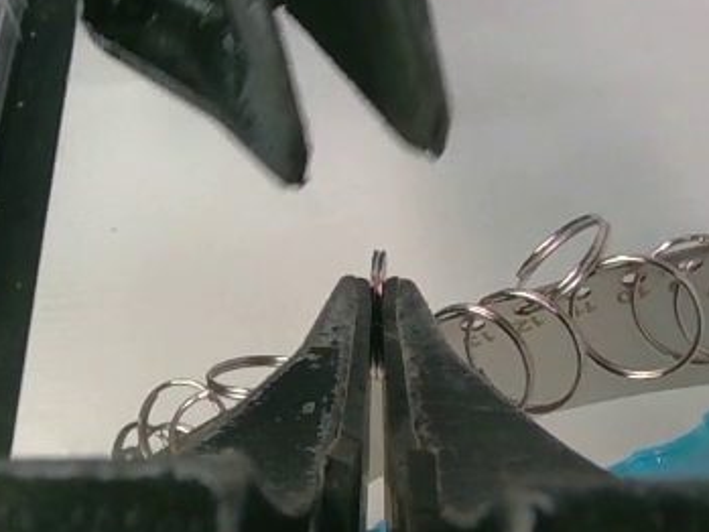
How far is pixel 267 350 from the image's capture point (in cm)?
35.8

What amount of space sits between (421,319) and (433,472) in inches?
1.90

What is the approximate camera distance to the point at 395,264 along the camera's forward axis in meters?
0.379

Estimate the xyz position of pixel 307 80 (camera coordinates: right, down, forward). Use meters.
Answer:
(-0.024, -0.096, 0.444)

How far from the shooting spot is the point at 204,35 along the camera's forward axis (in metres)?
0.186

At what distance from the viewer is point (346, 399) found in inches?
3.72

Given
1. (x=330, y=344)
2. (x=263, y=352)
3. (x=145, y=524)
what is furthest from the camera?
(x=263, y=352)

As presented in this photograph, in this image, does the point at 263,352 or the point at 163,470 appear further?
the point at 263,352

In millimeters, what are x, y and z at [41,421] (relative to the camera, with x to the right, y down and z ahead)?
(-120, 59, 346)

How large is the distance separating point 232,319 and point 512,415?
0.287 metres

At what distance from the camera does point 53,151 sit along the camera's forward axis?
436 mm

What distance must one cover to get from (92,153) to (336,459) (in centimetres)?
37.3

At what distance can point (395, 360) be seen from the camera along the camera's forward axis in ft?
0.351

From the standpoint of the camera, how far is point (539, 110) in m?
0.425

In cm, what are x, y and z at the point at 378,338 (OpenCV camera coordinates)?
(0.3, 1.0, 11.9)

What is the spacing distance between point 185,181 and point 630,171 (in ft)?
0.682

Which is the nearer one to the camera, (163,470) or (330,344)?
(163,470)

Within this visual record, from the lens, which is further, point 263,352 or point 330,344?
point 263,352

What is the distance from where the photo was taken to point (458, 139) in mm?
417

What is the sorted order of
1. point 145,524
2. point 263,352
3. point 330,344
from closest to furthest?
point 145,524 < point 330,344 < point 263,352

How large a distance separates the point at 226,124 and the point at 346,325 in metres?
0.084

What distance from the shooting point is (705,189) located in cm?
39.3

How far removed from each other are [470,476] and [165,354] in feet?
0.985
